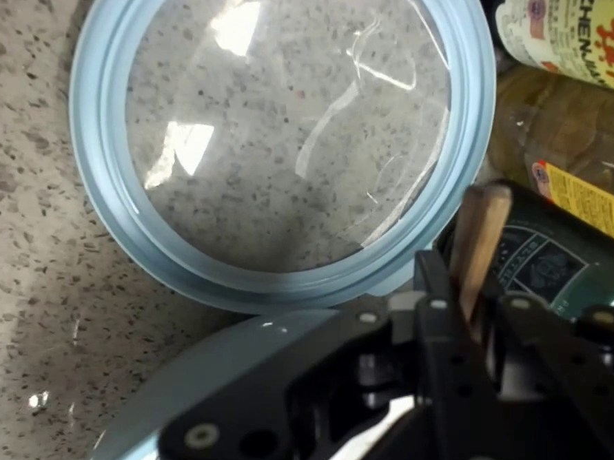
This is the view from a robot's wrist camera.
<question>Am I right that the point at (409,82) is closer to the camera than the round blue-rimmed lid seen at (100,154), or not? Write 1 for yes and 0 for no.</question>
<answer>0</answer>
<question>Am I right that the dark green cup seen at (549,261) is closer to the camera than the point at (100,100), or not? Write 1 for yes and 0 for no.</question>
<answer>0</answer>
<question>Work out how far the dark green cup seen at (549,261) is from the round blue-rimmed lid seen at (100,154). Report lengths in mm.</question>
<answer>Approx. 202 mm</answer>
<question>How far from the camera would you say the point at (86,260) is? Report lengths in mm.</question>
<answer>Approx. 234 mm</answer>
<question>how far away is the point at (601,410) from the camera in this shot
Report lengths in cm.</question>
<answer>Approx. 7.9 cm</answer>
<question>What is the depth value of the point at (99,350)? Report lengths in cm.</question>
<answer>Approx. 25.6 cm</answer>
